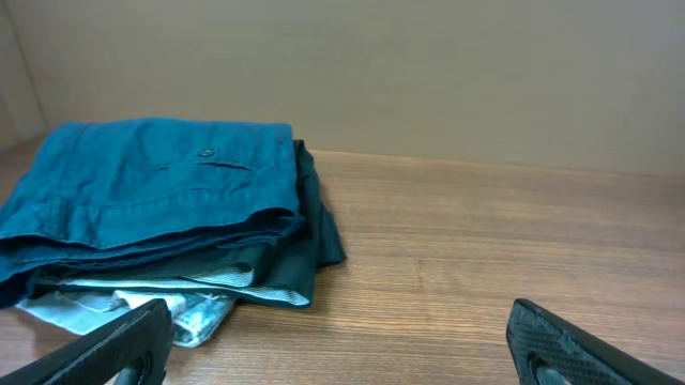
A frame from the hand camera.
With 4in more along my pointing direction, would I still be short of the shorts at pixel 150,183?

Yes.

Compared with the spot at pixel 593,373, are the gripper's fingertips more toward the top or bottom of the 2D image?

Top.

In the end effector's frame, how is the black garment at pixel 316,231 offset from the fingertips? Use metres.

Left by 0.025m; down by 0.104m; forward by 0.207m.

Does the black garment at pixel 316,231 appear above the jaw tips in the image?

Yes.

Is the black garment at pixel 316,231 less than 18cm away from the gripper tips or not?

No.

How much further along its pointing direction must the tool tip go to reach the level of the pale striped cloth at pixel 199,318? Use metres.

0.124m.

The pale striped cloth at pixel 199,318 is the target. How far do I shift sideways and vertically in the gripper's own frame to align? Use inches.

Left by 4.3in; down by 5.1in.

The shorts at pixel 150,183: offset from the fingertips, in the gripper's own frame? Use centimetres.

Left by 16.8cm; down by 5.3cm; forward by 20.4cm.

